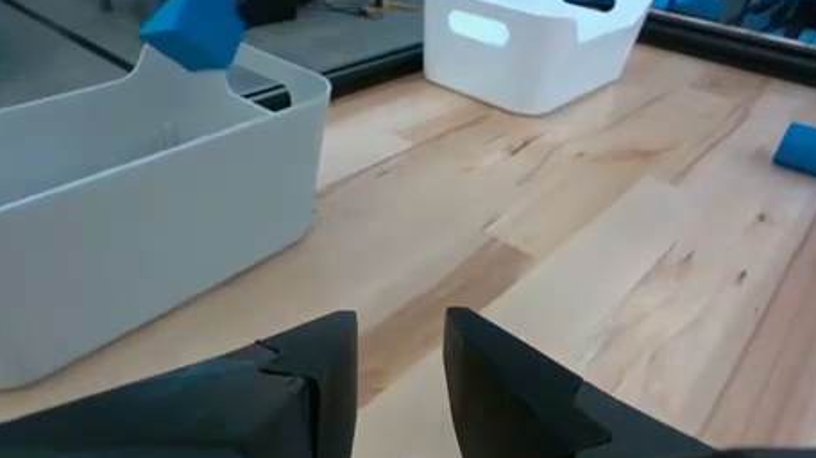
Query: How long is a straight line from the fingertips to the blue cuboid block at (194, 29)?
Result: The distance separating the blue cuboid block at (194, 29) from the fingertips is 0.169 metres.
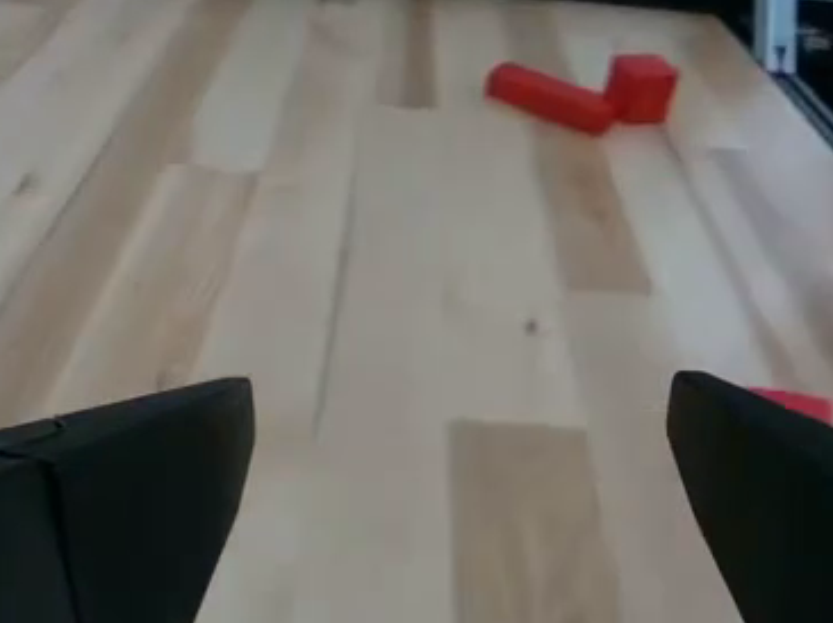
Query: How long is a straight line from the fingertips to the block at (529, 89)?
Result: The distance separating the block at (529, 89) from the fingertips is 0.349 metres.
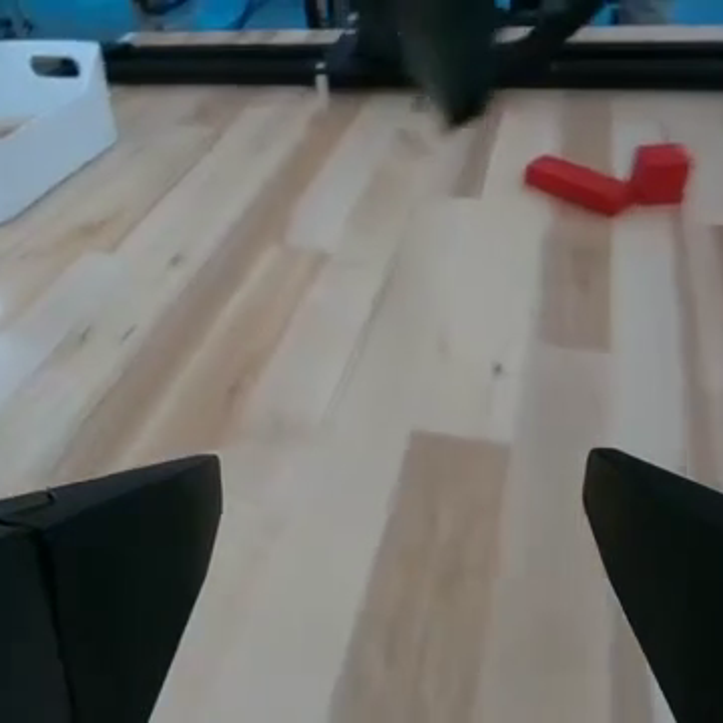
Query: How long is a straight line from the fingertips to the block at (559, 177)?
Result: The distance separating the block at (559, 177) from the fingertips is 0.402 metres.
